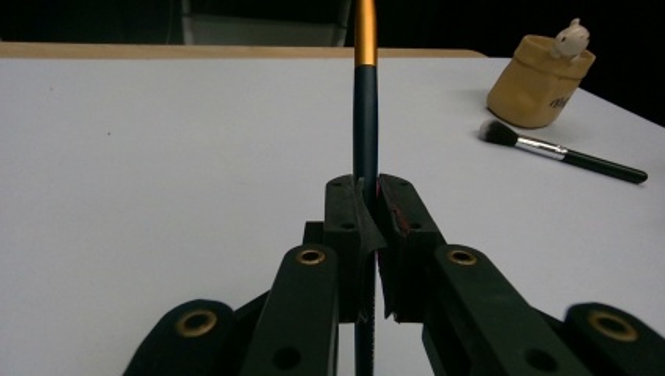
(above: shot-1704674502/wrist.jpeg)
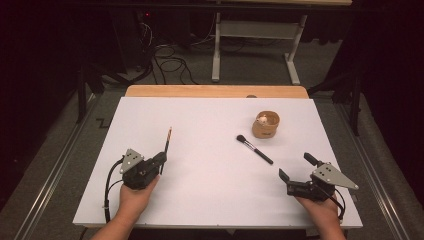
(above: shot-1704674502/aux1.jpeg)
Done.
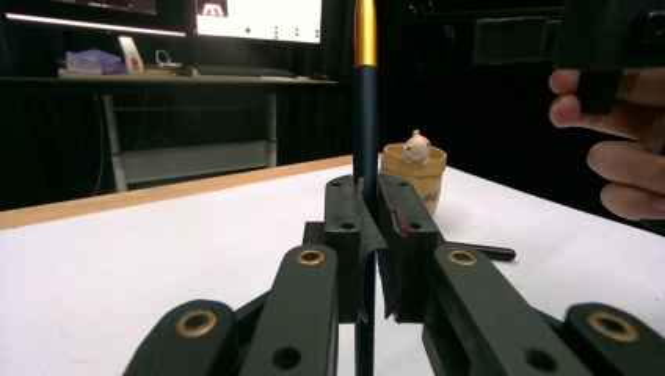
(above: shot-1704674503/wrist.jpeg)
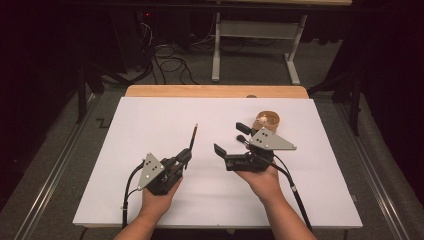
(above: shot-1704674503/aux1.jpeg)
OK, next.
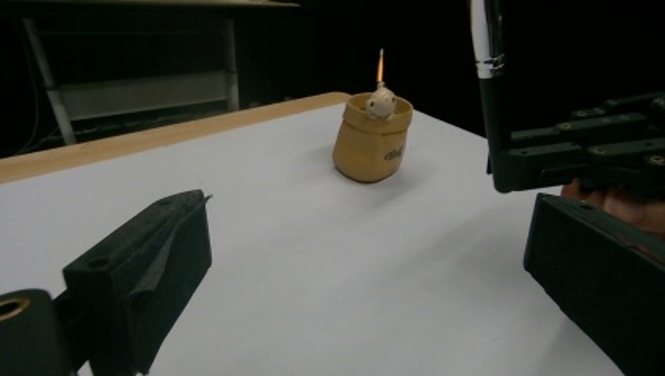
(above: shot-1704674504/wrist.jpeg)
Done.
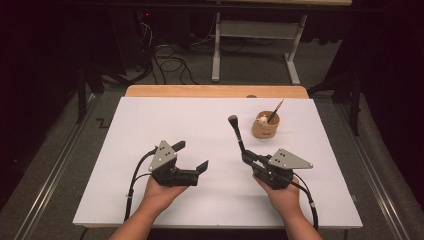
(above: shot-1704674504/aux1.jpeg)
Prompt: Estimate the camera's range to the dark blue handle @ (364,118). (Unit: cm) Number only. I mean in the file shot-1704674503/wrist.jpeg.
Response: 9.1

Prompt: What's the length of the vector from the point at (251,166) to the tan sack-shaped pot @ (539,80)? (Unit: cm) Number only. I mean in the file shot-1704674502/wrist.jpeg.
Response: 29.2

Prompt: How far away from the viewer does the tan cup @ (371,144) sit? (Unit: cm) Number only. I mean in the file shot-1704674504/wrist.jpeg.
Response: 34.7

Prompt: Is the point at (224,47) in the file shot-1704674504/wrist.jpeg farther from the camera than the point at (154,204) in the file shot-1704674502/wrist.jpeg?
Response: yep

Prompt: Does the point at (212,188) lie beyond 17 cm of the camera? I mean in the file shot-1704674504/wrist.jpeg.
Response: yep

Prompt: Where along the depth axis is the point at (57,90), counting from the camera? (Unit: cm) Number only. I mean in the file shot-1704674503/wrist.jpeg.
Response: 85.5

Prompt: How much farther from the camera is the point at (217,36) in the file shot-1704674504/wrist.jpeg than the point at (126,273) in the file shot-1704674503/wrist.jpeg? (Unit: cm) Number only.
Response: 137.7

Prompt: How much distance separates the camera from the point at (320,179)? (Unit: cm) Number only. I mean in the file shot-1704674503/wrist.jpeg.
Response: 50.9

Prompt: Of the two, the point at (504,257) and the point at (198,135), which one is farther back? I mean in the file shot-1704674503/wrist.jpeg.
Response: point at (198,135)

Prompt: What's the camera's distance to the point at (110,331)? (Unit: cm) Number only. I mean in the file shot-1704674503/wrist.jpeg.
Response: 21.8

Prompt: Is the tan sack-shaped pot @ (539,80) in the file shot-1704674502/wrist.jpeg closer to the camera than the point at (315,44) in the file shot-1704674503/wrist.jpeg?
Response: yep

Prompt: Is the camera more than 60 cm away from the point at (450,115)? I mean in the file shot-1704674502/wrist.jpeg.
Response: nope

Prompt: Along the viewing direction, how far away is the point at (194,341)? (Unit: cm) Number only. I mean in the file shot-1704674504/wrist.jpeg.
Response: 20.4

